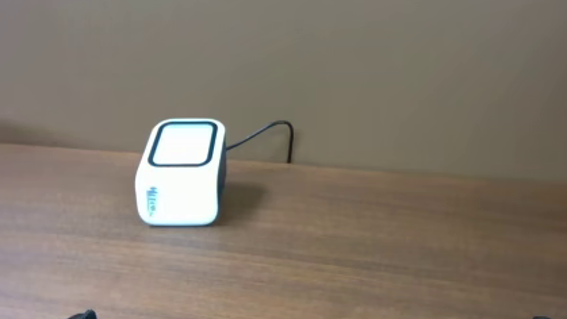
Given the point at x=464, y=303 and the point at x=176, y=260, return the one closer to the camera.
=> the point at x=464, y=303
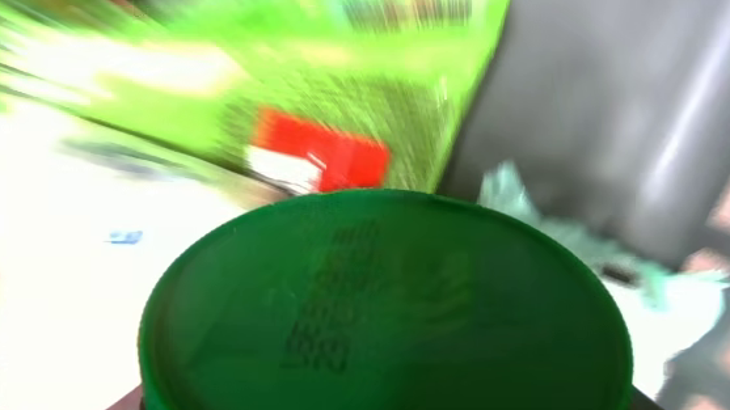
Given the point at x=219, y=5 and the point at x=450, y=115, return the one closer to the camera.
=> the point at x=219, y=5
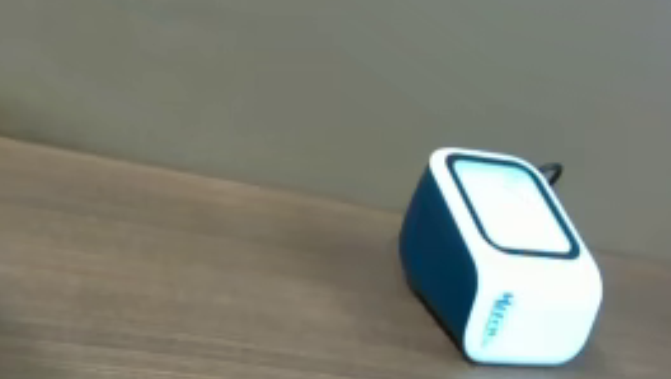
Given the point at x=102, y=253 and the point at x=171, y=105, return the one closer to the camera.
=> the point at x=102, y=253
